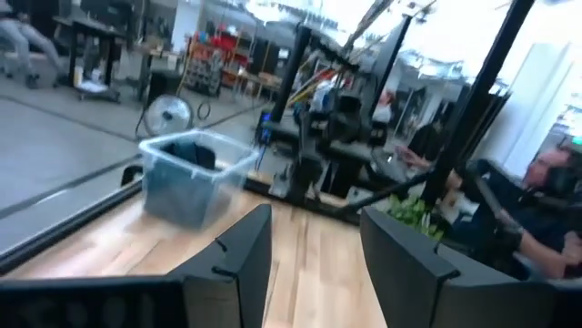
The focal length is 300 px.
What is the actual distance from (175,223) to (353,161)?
2.116ft

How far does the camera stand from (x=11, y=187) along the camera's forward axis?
1.799m

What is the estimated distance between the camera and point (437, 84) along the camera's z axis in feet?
11.397

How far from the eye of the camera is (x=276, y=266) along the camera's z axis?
540 mm

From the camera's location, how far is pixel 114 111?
11.198ft

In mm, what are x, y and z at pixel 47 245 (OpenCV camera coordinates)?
(-376, 121, 445)

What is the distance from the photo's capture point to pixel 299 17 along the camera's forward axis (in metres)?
3.634

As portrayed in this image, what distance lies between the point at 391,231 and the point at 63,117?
11.991 ft

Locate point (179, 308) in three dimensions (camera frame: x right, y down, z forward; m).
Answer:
(-0.014, 0.018, 0.036)

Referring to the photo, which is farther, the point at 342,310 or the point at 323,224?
the point at 323,224

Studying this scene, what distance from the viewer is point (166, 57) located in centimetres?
353.8

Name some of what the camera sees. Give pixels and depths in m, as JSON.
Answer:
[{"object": "table", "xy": [305, 264], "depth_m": 0.564}]

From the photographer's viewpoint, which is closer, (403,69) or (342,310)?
(342,310)

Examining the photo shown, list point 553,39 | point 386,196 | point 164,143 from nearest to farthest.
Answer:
point 164,143 → point 386,196 → point 553,39

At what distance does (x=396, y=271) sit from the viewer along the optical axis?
7.8 centimetres

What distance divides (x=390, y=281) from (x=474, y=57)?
4148mm

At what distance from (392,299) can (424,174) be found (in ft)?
2.578

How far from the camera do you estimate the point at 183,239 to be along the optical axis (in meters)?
0.544
